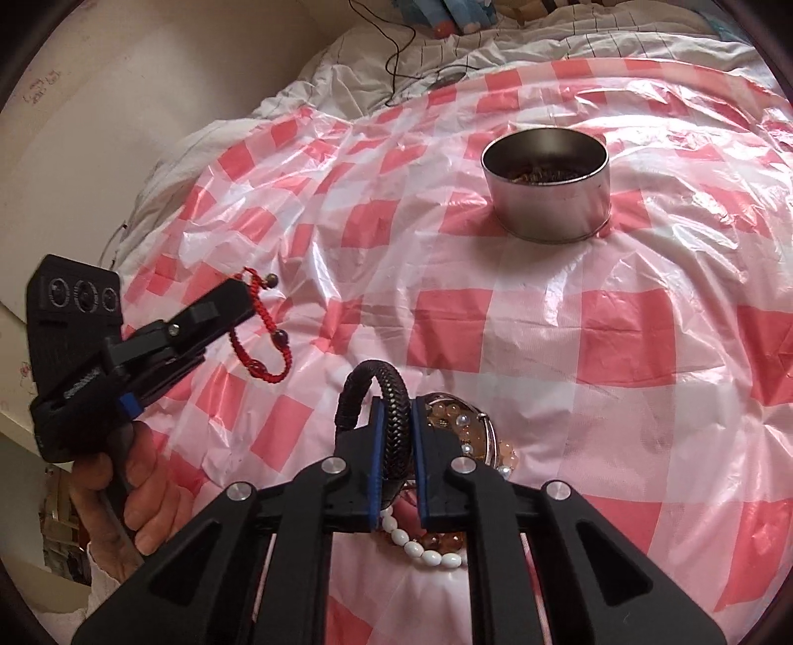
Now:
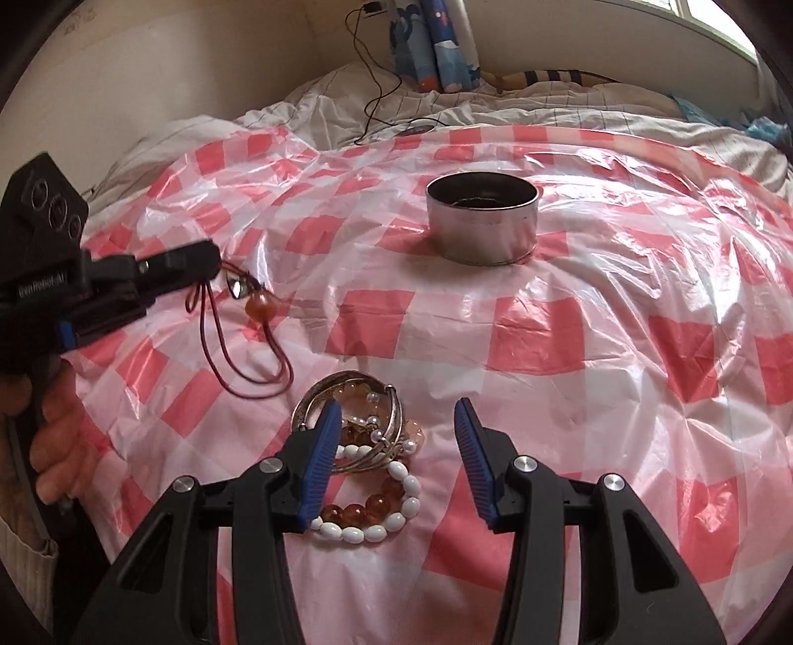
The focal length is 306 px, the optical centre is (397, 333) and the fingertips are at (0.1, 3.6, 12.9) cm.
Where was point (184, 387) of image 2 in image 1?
[268, 417]
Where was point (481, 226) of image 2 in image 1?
[552, 203]
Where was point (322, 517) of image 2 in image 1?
[422, 545]
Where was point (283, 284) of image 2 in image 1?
[348, 283]
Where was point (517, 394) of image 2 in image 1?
[608, 411]
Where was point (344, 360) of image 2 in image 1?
[428, 373]
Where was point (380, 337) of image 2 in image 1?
[463, 349]
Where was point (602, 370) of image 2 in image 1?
[693, 386]
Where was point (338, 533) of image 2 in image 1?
[438, 560]
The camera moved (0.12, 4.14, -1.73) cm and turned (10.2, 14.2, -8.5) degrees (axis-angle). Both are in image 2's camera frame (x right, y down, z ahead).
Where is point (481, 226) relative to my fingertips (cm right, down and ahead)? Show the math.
Same point in image 1: (552, 203)
Lens distortion: too large to triangulate
Depth by eye: about 21.1 cm
Right of the camera: about 6.2 cm
Down from the camera: about -7.9 cm
Offset = (right, down, depth) - fingertips = (6.2, -7.9, 21.1) - (0.1, 3.6, 12.9) = (6.1, -11.5, 8.2) cm
Between the fingers? no
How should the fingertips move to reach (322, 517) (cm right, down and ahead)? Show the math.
Same point in image 1: (422, 545)
Lens distortion: too large to triangulate
Depth by eye: about 12.1 cm
Right of the camera: about -3.5 cm
Down from the camera: about 8.6 cm
Offset = (right, down, depth) - fingertips = (-3.5, 8.6, 12.1) - (0.1, 3.6, 12.9) = (-3.6, 5.0, -0.8) cm
Between the fingers? no
